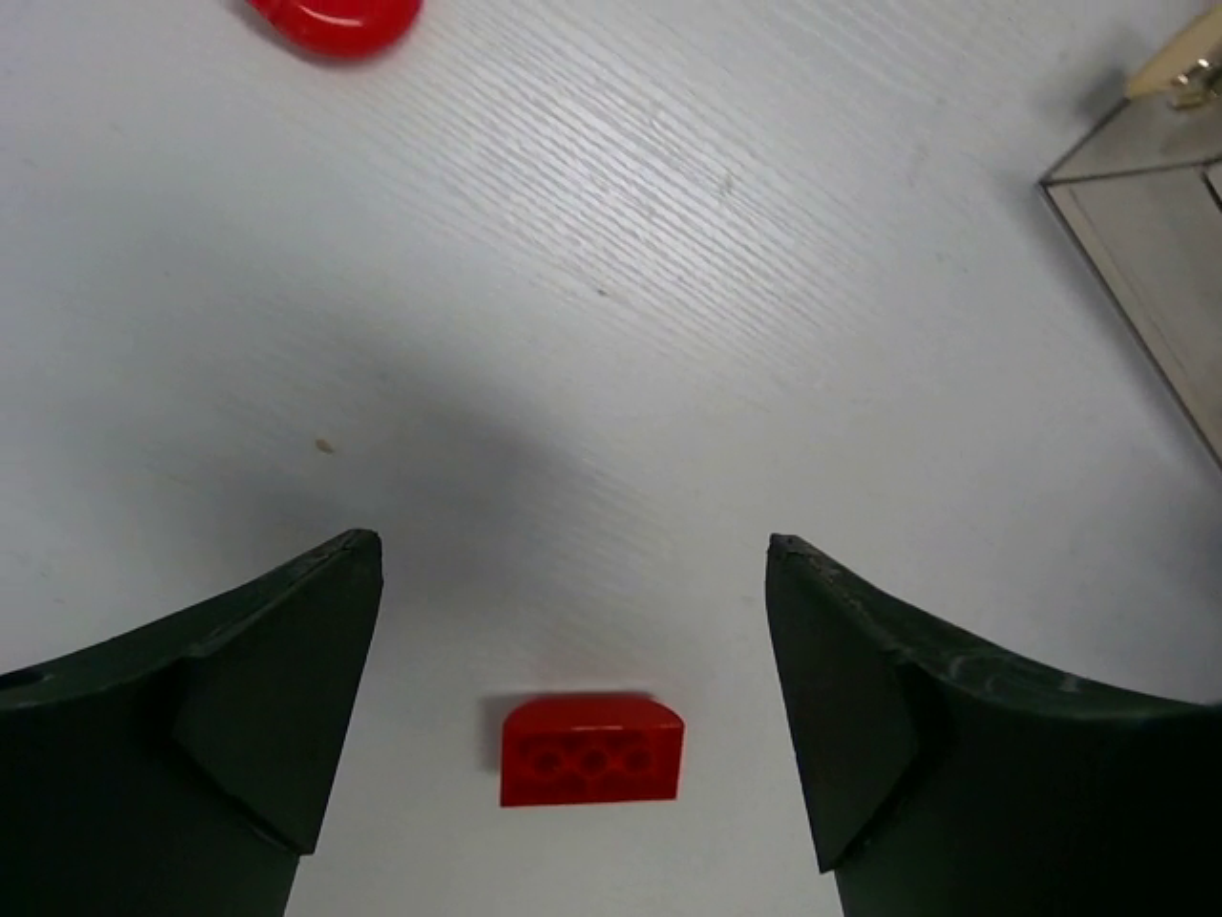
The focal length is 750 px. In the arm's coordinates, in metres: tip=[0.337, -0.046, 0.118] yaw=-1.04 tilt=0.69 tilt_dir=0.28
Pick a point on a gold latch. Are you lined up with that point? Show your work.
Gold latch: at (1186, 71)
Going straight down, the gripper lands at: (519, 448)
Offset right in the picture ≈ 0.182 m
Offset up in the picture ≈ 0.111 m
Picture right, in the arm's axes = (cos(yaw), sin(yaw)) = (cos(-1.04), sin(-1.04)) = (0.506, -0.862)
Picture up, in the arm's axes = (-sin(yaw), cos(yaw)) = (0.862, 0.506)
Move = offset right × picture right + offset up × picture up = 0.182 × (0.506, -0.862) + 0.111 × (0.862, 0.506) = (0.188, -0.101) m
Target = tip + move = (0.337, -0.046) + (0.188, -0.101) = (0.525, -0.147) m
Length of the move = √(0.188² + (-0.101)²) = 0.213 m
Lined up (within 0.02 m)? 0.213 ≥ 0.02, so no
